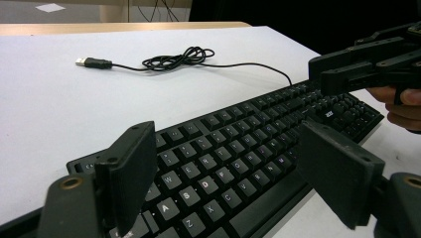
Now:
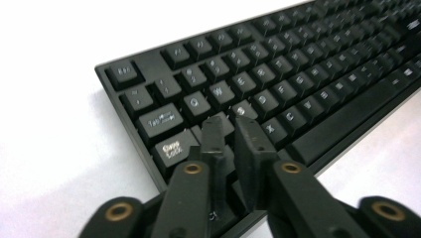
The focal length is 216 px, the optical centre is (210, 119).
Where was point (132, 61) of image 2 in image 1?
[97, 157]
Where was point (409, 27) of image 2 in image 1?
[327, 115]
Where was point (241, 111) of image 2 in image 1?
[186, 195]
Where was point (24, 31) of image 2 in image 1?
[9, 132]
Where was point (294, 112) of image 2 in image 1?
[232, 193]
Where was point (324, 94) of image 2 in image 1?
[257, 176]
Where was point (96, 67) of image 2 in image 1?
[68, 163]
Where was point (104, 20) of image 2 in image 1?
[81, 120]
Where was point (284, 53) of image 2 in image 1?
[226, 142]
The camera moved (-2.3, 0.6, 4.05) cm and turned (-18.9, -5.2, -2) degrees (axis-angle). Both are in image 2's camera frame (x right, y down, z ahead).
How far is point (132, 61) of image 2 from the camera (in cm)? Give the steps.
In image 1: (97, 157)
Lens distortion: small
With the camera's turn undone = (97, 157) rotated by (18.9, 5.2, 2) degrees = (121, 81)
Shift in y = 81 - 61 = 20 px
Pixels from centre = 81 - 119 = -38 px
Depth = (focal length * move down - pixels from centre * move ahead) / shift = (216 * 0.6 - (-38) * 4.05) / 20 = (129.6 - (-153.9)) / 20 = 283.5 / 20 = 14.2 cm
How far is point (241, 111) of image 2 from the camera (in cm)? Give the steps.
In image 1: (186, 195)
Lens distortion: small
With the camera's turn undone = (186, 195) rotated by (18.9, 5.2, 2) degrees = (205, 120)
Shift in x = 205 - 241 = -36 px
Pixels from centre = 205 - 210 = -5 px
Depth = (focal length * move right - pixels from centre * move ahead) / shift = (216 * (-2.3) - (-5) * 4.05) / (-36) = (-496.8 - (-20.25)) / (-36) = -476.55 / (-36) = 13.2 cm
